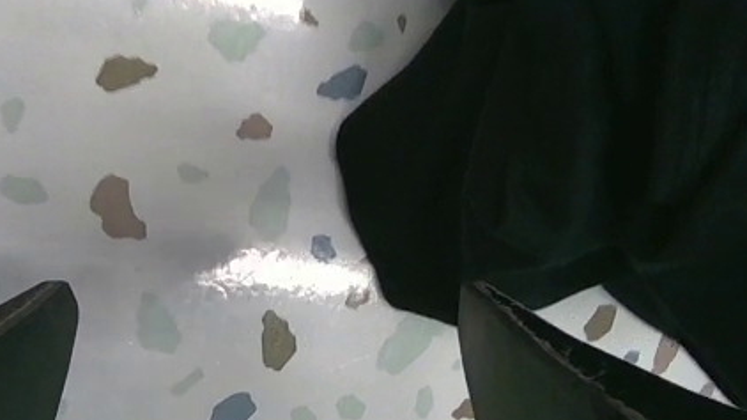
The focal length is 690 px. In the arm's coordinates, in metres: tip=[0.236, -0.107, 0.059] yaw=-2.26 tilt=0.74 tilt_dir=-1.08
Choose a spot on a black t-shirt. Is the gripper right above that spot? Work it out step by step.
Black t-shirt: pixel (609, 18)
Spot straight below the gripper: (211, 241)
Offset right in the picture ≈ 0.057 m
Offset up in the picture ≈ 0.058 m
Picture right, in the arm's axes = (cos(yaw), sin(yaw)) = (cos(-2.26), sin(-2.26)) = (-0.636, -0.772)
Picture up, in the arm's axes = (-sin(yaw), cos(yaw)) = (0.772, -0.636)
Move = offset right · picture right + offset up · picture up = 0.057 · (-0.636, -0.772) + 0.058 · (0.772, -0.636) = (0.009, -0.081) m
Target = tip + move = (0.236, -0.107) + (0.009, -0.081) = (0.245, -0.188) m
Distance to move = √(0.009² + (-0.081)²) = 0.081 m
Lined up (within 0.02 m)? 0.081 ≥ 0.02, so no
